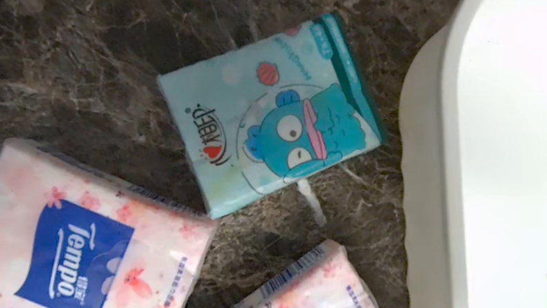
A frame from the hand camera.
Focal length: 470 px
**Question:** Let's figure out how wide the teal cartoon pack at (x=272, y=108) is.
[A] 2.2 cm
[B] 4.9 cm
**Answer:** B

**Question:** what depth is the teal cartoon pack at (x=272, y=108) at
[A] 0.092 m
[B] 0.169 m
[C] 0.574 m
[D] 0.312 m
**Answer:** B

